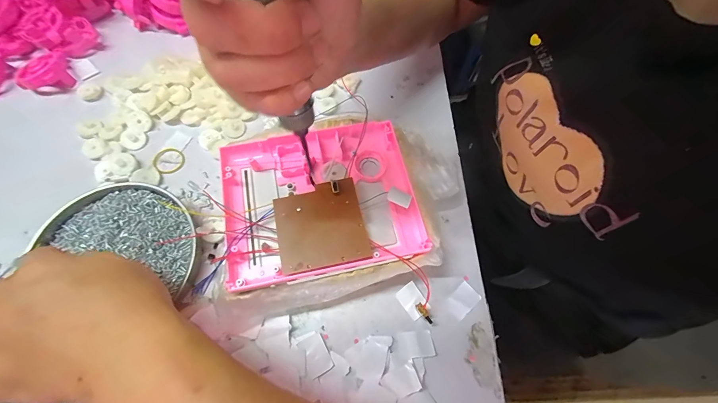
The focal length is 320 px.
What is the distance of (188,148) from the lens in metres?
0.34

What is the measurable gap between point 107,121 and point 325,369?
1.112 ft

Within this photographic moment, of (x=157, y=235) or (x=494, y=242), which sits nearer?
(x=157, y=235)

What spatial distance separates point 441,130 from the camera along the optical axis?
358 mm

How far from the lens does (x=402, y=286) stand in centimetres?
28.7

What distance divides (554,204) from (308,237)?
18.2 cm

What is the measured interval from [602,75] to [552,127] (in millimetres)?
36

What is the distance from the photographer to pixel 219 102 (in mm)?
351

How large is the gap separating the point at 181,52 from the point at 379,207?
314mm

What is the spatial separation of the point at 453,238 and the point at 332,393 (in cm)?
17.2

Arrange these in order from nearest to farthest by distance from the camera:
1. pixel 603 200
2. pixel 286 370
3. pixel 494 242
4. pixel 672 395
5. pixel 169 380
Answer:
1. pixel 169 380
2. pixel 603 200
3. pixel 286 370
4. pixel 494 242
5. pixel 672 395

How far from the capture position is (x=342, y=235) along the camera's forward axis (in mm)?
265

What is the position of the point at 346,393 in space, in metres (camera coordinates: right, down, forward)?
(-0.010, 0.152, 0.252)

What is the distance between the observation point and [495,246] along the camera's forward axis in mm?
338

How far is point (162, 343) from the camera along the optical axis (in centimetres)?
15.9

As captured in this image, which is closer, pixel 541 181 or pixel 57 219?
pixel 541 181

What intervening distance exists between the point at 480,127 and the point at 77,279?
382mm

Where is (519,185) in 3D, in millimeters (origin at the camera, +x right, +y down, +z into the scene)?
(125, -13, 249)

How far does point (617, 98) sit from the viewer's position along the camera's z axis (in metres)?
0.18

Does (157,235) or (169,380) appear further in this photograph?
(157,235)

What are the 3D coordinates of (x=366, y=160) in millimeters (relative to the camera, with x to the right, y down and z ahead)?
(7, -40, 309)

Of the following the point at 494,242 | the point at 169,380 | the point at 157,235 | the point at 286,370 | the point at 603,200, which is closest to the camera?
the point at 169,380

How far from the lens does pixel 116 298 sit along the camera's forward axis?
0.17 metres
